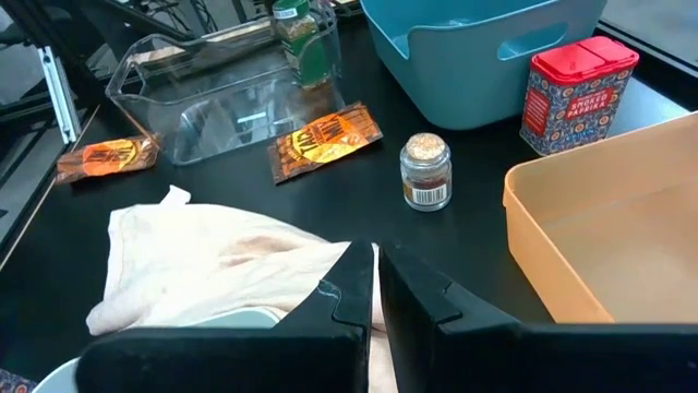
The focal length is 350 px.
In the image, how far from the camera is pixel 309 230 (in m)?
0.32

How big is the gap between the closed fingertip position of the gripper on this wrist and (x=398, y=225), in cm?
19.7

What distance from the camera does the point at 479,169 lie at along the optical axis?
1.073ft

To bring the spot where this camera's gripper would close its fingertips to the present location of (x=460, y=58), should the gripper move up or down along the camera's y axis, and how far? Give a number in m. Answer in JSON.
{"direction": "up", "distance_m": 0.129}

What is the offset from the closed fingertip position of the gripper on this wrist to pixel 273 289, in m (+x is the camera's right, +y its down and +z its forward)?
(-0.060, 0.046, 0.127)

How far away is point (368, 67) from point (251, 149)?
0.21 meters

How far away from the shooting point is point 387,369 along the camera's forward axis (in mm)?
189

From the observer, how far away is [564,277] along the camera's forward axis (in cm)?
18.6

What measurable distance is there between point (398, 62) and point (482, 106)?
105 millimetres

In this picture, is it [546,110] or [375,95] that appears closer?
[546,110]

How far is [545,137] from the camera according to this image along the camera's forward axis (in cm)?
30.5

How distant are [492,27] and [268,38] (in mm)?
436

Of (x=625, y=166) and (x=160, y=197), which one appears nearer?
(x=625, y=166)

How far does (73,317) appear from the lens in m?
0.31

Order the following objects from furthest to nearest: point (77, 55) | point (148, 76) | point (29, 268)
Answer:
point (77, 55), point (148, 76), point (29, 268)

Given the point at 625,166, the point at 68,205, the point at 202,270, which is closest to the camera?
the point at 625,166

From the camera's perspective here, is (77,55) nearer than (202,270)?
No

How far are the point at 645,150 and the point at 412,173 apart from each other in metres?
0.16

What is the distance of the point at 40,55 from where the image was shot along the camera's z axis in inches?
21.47

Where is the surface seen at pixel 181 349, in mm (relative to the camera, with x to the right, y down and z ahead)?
(-16, 15, 33)

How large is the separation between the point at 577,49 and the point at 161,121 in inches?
15.71

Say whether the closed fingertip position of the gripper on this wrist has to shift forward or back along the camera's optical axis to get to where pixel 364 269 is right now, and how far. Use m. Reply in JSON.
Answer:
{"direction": "back", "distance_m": 0.029}

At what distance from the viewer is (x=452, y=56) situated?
0.29 m

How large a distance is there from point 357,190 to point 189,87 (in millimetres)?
387

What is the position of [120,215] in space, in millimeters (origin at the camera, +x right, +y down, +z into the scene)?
(-240, 24, 372)

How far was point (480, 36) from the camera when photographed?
0.28 meters

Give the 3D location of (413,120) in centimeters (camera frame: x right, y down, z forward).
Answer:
(7.5, -8.1, 39.8)
